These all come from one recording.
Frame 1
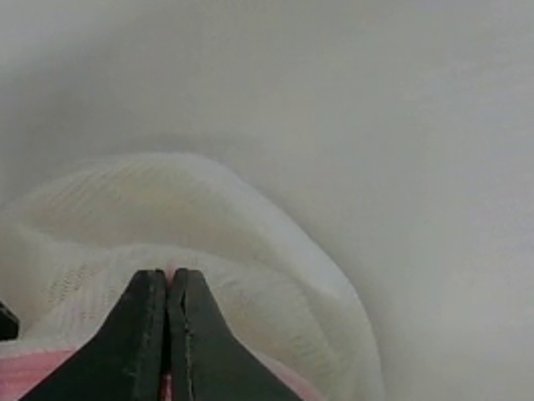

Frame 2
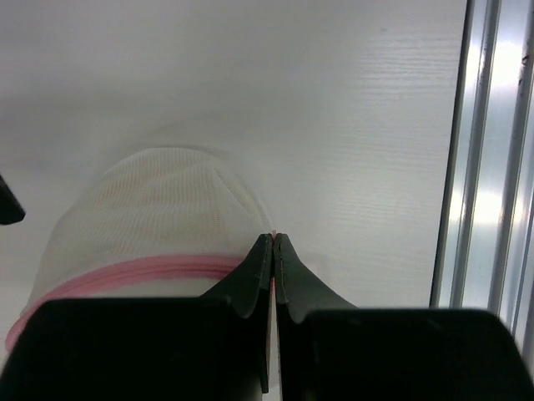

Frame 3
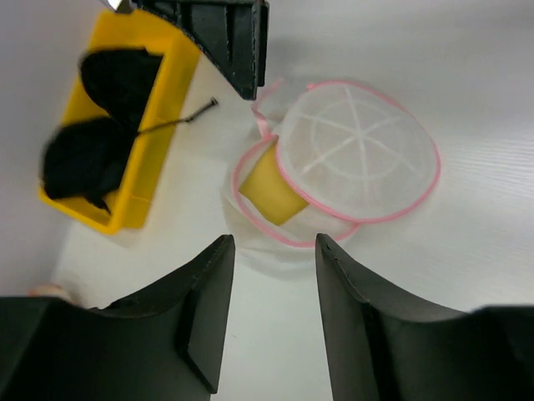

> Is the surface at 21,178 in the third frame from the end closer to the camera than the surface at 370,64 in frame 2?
No.
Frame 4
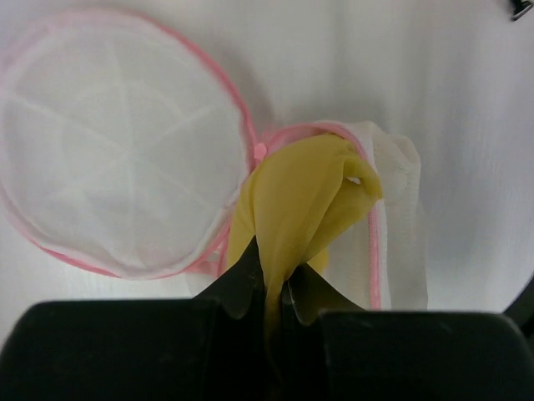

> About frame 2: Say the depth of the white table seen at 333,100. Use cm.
26.2 centimetres.
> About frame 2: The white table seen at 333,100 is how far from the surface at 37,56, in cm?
26.3 centimetres.
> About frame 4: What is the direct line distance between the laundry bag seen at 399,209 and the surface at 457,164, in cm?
6.1 centimetres.
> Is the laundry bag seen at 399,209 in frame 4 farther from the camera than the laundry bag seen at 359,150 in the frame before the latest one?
No.
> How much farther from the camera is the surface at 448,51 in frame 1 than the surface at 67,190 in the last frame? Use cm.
4.6 centimetres.
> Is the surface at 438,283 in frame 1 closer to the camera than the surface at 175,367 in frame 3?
No.
